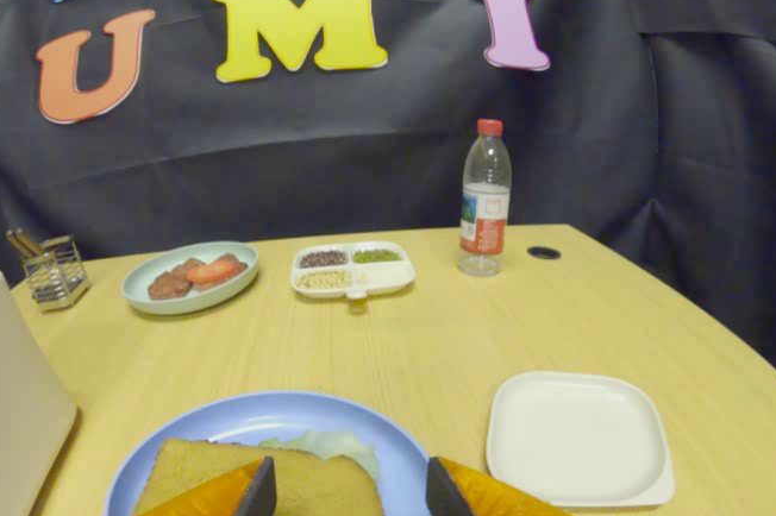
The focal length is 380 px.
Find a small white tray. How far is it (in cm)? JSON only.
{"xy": [371, 278], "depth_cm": 48.4}
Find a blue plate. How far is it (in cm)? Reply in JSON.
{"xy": [250, 417], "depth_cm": 25.6}
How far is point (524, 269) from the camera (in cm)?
51.3
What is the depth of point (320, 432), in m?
0.24
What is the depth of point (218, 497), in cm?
10.7
